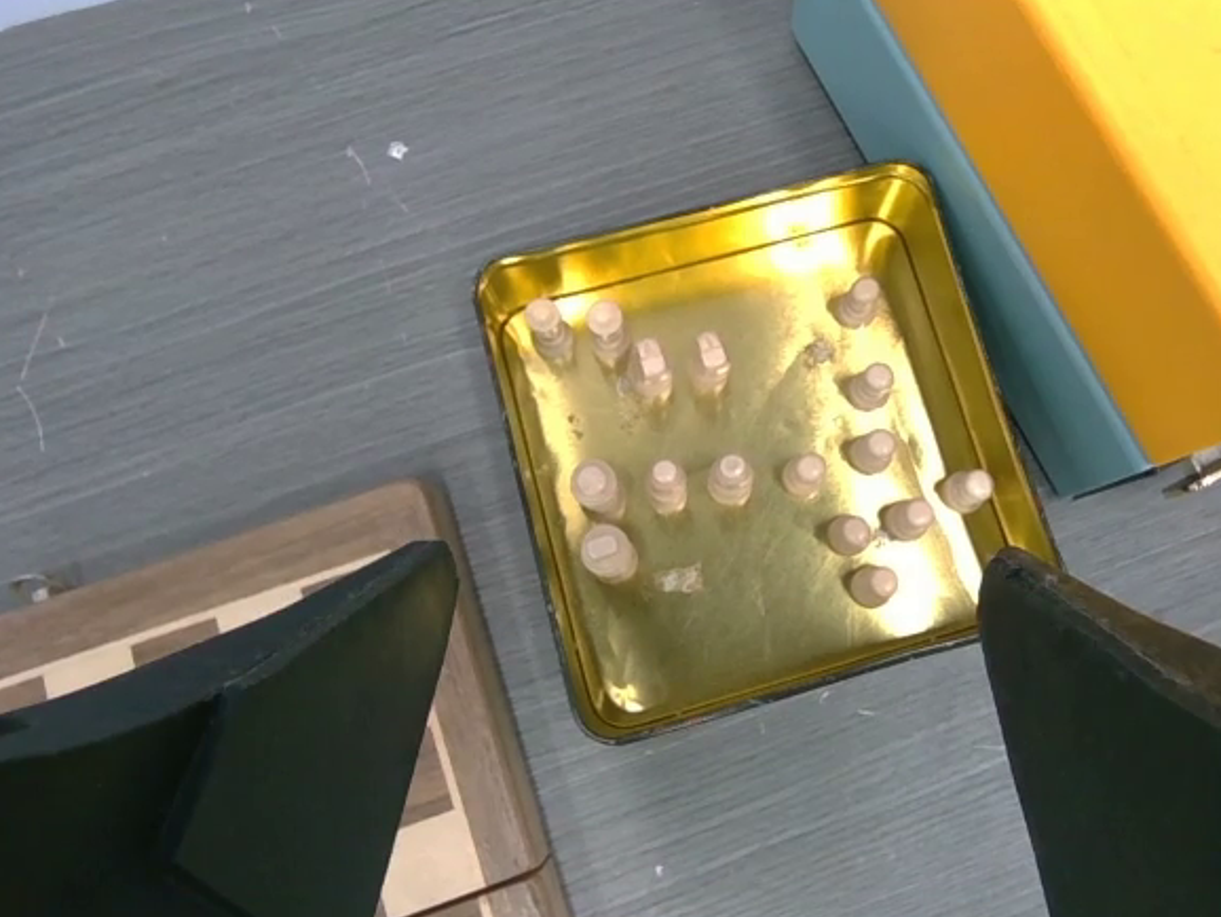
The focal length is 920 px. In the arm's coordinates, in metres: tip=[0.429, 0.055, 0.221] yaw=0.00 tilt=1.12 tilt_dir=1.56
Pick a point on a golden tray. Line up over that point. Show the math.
Golden tray: pixel (734, 626)
Where the gripper would land: (708, 633)
Offset right in the picture ≈ 0.010 m
Offset up in the picture ≈ 0.003 m
Picture right, in the arm's axes = (cos(yaw), sin(yaw)) = (cos(0.00), sin(0.00)) = (1.000, 0.000)
Picture up, in the arm's axes = (-sin(yaw), cos(yaw)) = (0.000, 1.000)
Move = offset right × picture right + offset up × picture up = 0.010 × (1.000, 0.000) + 0.003 × (0.000, 1.000) = (0.010, 0.003) m
Goal = tip + move = (0.429, 0.055) + (0.010, 0.003) = (0.439, 0.058) m
Distance to move = √(0.010² + 0.003²) = 0.010 m
Lined up before the move (within 0.02 m)? 0.010 < 0.02, so yes
